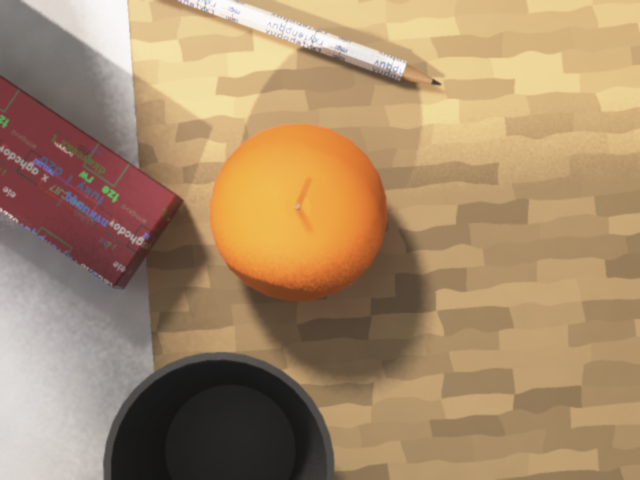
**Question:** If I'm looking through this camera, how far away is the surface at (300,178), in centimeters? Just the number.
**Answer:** 64.7

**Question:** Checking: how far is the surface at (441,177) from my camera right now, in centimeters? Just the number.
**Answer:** 71.6

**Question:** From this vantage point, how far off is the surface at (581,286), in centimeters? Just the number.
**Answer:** 71.4

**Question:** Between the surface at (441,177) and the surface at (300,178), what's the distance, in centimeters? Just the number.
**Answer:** 9.3

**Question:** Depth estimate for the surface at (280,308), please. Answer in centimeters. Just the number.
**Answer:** 71.3

